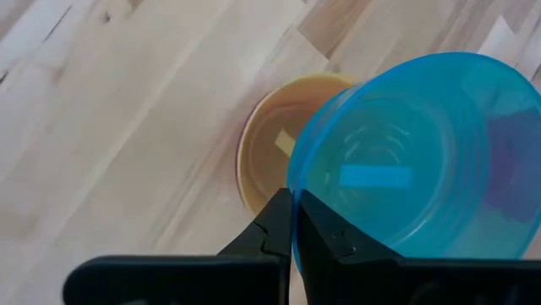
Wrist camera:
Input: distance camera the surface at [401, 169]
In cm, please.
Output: Approximately 15 centimetres
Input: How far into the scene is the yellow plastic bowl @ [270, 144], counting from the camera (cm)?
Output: Approximately 22 centimetres
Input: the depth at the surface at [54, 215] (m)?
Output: Approximately 0.18 metres
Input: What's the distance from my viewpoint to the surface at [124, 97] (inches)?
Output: Approximately 7 inches
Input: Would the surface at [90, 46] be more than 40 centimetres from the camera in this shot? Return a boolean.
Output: False
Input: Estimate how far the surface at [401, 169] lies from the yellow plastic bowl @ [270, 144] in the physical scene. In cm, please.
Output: Approximately 10 centimetres
